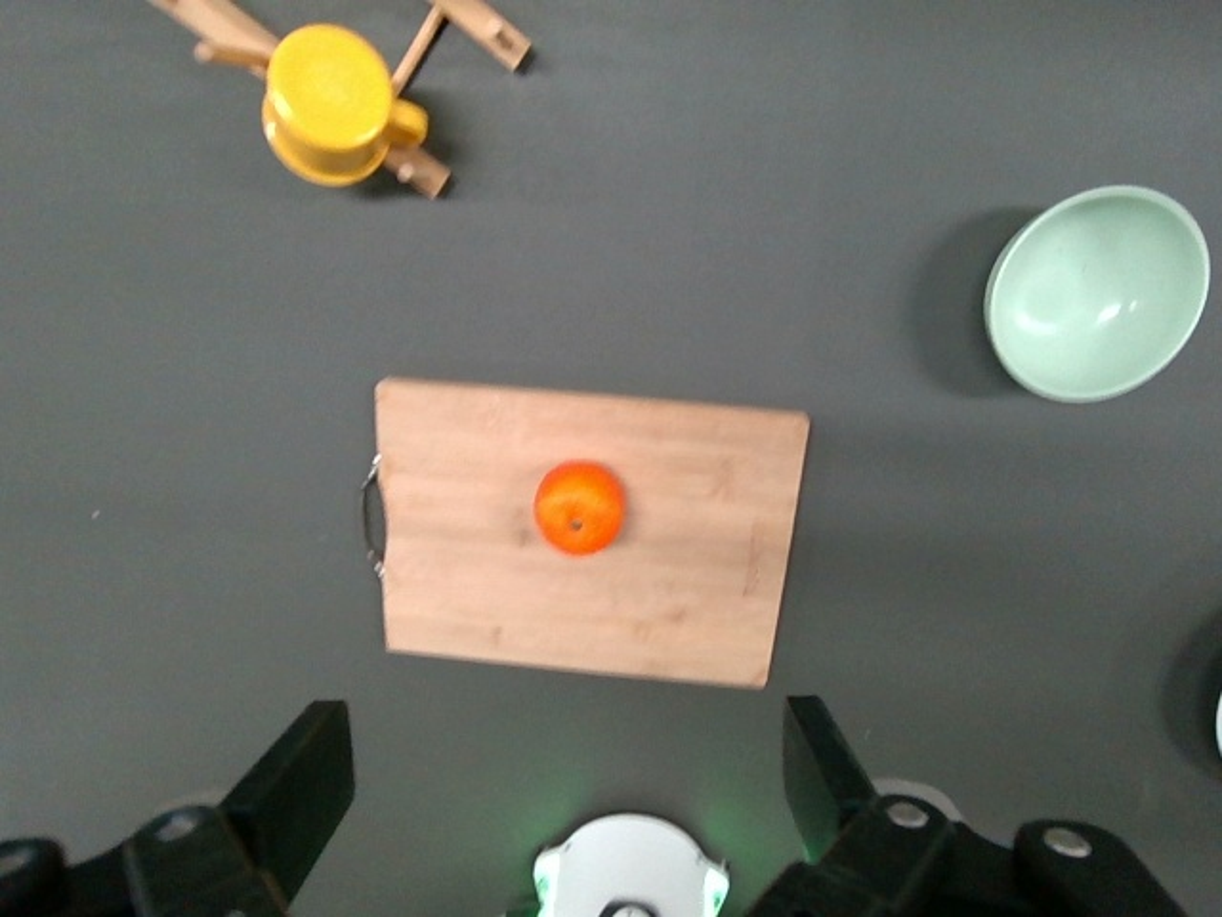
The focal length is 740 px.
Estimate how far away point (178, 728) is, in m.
0.702
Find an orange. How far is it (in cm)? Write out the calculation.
Pixel: (579, 497)
Endpoints: (570, 553), (588, 461)
Apparent size = sqrt((588 - 570)^2 + (553 - 461)^2) = 94 px
True size ≈ 6.9 cm
Depth = focal length * true size / apparent size = 740 * 6.9 / 94 = 54.3 cm
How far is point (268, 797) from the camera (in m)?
0.116
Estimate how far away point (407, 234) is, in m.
0.543
